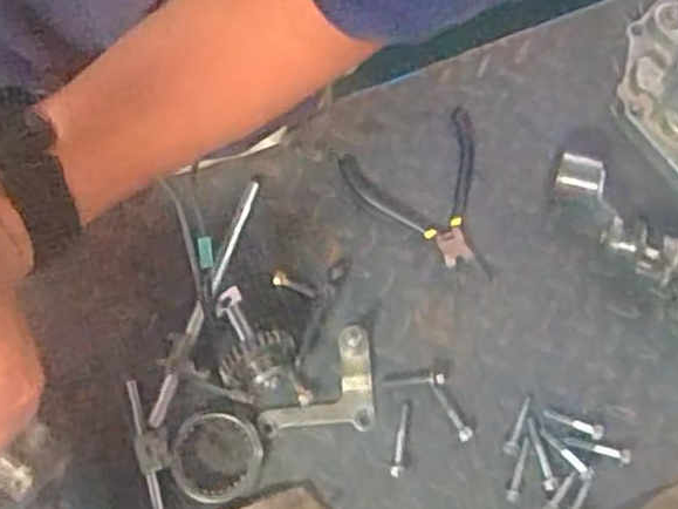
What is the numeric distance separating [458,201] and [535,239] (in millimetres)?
73

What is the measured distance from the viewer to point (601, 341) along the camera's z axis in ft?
2.15

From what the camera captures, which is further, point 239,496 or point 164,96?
point 239,496

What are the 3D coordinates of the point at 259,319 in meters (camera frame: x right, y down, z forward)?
(-0.066, 0.054, 0.662)

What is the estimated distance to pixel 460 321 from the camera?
66.4 cm

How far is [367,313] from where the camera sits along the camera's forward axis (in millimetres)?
670

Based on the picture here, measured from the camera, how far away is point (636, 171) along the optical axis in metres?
0.69

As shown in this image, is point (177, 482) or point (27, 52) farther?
point (177, 482)

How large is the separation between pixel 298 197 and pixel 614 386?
30.6 cm

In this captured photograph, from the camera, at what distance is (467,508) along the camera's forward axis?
0.62 metres

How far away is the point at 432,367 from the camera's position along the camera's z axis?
2.145 feet

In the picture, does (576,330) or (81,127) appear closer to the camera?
(81,127)

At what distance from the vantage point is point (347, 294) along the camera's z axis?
2.217ft

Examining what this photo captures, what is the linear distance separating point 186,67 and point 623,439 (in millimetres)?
466

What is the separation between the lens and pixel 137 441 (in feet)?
2.08

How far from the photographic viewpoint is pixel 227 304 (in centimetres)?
65.8

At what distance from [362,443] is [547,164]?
285mm

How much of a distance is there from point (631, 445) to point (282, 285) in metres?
0.31

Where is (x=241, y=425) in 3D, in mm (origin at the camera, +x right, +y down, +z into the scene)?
(-78, 137, 645)

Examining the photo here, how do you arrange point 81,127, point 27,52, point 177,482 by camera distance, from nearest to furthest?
point 81,127, point 27,52, point 177,482

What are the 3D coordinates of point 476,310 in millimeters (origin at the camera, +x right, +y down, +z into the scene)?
(114, 46, 666)

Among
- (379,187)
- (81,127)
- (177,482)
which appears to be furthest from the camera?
(379,187)

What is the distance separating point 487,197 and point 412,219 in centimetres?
6.9
